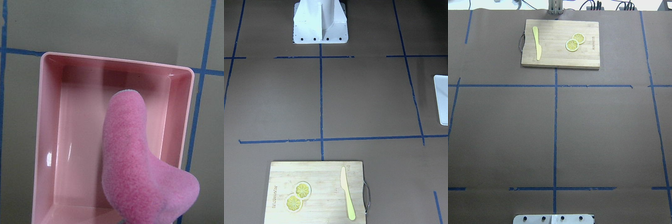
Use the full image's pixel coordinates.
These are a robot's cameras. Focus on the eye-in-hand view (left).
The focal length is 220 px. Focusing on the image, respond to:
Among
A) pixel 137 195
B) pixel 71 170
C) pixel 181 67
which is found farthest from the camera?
pixel 71 170

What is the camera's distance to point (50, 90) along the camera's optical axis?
38.7 centimetres

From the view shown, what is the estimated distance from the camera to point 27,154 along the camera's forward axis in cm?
46.7

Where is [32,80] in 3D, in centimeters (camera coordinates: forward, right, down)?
(44.6, -16.1, -6.4)

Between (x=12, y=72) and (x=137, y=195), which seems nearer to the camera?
(x=137, y=195)

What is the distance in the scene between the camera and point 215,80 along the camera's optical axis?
1.455 ft

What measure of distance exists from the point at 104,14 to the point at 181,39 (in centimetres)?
16.2

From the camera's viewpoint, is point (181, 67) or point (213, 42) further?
point (213, 42)

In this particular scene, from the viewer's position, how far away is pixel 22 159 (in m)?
0.468

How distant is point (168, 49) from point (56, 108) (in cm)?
25.5

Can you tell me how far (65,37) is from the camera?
1.424 feet

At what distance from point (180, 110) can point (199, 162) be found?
16.2 cm

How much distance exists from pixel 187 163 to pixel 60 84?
1.051 feet

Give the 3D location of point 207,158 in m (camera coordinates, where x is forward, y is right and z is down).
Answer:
(0.466, 0.210, 0.101)

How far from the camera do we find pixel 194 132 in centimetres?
45.9

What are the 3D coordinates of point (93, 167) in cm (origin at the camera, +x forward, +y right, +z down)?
(46.5, -3.9, 11.8)

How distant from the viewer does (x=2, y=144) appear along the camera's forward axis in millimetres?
465

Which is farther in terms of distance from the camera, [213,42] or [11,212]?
[11,212]

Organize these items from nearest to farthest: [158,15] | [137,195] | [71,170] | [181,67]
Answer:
[137,195] < [181,67] < [158,15] < [71,170]

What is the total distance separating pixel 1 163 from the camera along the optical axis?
471 mm

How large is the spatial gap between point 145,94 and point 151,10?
0.166 m

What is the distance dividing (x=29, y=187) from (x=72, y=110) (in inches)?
7.67

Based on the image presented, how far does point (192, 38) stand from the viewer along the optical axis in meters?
0.432
